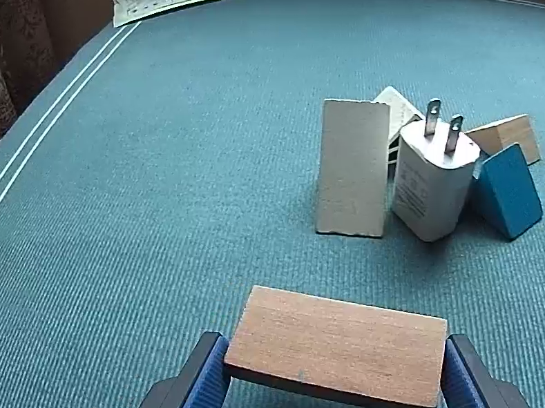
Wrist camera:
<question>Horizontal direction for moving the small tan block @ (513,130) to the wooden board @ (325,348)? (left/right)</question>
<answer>Left.</answer>
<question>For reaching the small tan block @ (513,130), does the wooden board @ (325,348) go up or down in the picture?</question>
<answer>Up.</answer>
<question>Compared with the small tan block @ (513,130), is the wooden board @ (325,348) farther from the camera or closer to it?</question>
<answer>Closer.</answer>
